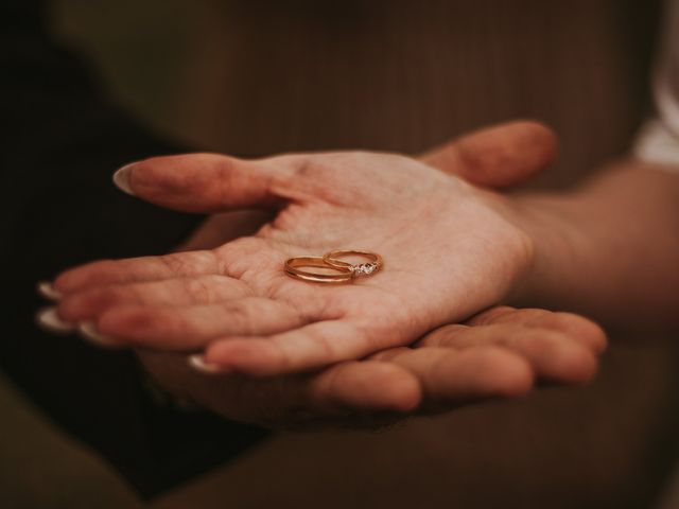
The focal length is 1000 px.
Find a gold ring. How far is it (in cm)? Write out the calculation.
Position in the image: (318, 276)
Edge pixels: (285, 265), (352, 275)
Apparent size = sqrt((352 - 285)**2 + (275 - 265)**2) = 68 px
Actual size ~ 2.0 cm
Distance from the camera = focal length * actual size / apparent size = 1000 * 2.0 / 68 = 29.4 cm
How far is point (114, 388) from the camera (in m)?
0.351
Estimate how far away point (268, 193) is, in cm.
32.1
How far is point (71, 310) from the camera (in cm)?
25.0
